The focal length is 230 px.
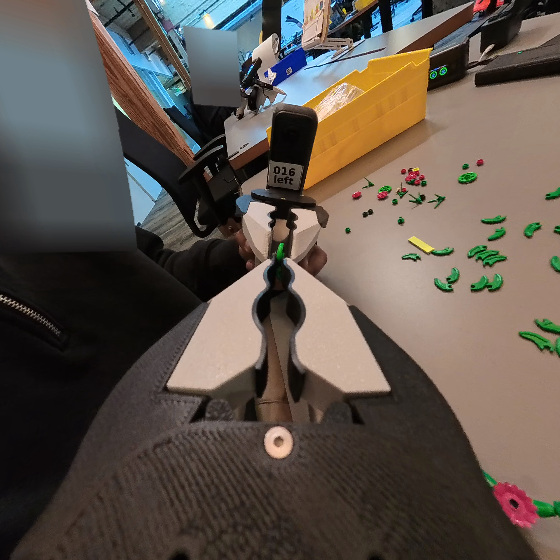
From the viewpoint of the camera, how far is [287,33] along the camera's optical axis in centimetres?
432.3

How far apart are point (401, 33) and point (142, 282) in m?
1.105

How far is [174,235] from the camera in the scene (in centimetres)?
307.9

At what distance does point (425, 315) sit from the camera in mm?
218

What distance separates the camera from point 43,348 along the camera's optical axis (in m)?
0.179

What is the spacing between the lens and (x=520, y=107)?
345 mm

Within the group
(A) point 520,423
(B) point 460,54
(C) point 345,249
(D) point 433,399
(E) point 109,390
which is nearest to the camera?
(D) point 433,399

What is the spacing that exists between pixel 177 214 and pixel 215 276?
3778 millimetres

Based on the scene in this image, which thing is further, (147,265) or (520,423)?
(147,265)

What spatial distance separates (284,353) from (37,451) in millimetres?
198

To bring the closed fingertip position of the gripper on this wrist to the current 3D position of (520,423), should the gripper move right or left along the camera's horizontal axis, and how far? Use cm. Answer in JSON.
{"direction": "right", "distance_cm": 15.1}

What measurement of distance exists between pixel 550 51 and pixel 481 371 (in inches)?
21.05

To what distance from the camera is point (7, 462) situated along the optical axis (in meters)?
0.138

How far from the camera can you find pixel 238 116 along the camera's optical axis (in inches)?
51.33

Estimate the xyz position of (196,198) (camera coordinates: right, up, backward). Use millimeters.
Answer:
(-454, 446, -1281)

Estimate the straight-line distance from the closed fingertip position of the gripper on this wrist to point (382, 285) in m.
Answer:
0.158

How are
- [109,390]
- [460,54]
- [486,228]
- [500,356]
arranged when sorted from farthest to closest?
[460,54] > [486,228] > [109,390] > [500,356]

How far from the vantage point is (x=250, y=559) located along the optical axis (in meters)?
0.036

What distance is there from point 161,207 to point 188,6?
4036mm

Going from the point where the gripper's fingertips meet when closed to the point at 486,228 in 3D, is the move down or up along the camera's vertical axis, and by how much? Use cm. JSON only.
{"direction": "up", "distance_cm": 4.0}

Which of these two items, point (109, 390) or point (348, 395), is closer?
point (348, 395)

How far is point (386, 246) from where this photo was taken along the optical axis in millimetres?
294

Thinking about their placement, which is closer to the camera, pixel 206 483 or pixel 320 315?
pixel 206 483

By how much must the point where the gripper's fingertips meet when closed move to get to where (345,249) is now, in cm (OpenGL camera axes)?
(9.1, 2.8, -17.3)

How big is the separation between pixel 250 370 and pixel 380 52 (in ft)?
3.474

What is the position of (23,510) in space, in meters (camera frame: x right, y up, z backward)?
(-0.146, -0.131, -0.134)

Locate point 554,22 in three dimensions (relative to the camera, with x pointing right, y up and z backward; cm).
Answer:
(54.2, 50.8, -46.3)
